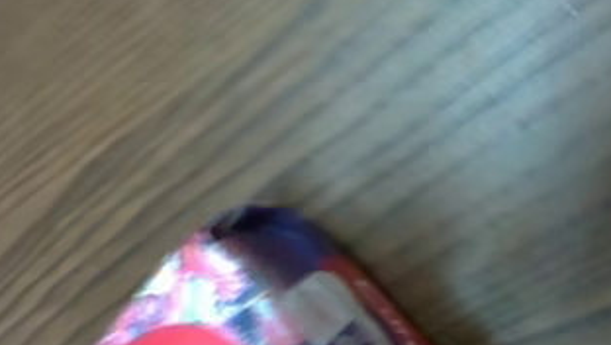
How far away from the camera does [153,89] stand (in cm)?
22.8

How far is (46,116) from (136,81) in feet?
0.148

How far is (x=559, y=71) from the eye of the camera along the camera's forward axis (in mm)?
178

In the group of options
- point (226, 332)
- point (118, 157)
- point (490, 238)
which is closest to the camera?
point (226, 332)

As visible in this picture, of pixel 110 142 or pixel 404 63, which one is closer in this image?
pixel 404 63

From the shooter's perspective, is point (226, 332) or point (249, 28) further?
point (249, 28)

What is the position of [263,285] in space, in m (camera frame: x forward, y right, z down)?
(0.158, -0.011, 0.028)

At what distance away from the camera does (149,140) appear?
23.1cm

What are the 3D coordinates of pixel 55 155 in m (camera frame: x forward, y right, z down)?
(0.247, -0.098, -0.006)

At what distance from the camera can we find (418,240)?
0.649 feet

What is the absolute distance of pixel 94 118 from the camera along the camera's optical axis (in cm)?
23.9

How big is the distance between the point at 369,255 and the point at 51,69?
0.463ft

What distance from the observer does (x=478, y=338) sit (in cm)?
19.4

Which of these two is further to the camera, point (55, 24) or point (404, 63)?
point (55, 24)

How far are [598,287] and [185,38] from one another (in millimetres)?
153

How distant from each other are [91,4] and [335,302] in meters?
0.147

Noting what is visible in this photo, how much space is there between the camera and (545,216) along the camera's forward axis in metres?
0.183

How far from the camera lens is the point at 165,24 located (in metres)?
0.223

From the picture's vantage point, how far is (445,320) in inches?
7.76

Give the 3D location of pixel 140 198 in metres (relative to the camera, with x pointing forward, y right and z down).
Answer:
(0.235, -0.061, 0.010)

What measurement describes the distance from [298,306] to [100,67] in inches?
5.07

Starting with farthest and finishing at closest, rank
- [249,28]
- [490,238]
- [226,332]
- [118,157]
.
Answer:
[118,157] → [249,28] → [490,238] → [226,332]

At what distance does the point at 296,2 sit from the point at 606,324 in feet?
0.439
